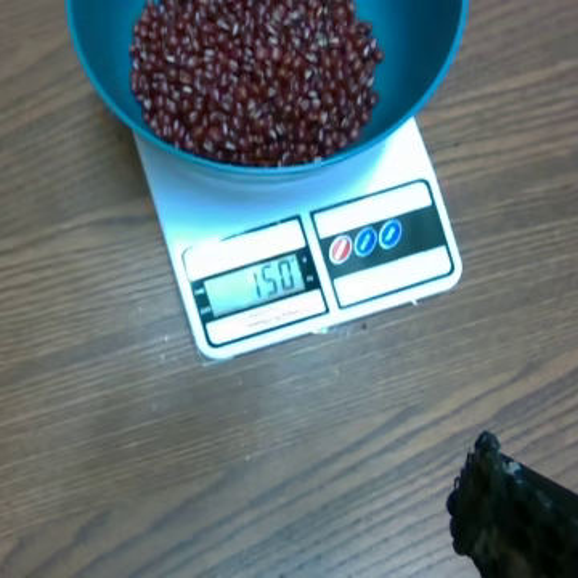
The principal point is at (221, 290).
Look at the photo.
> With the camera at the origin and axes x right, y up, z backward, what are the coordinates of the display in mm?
22, 4, -284
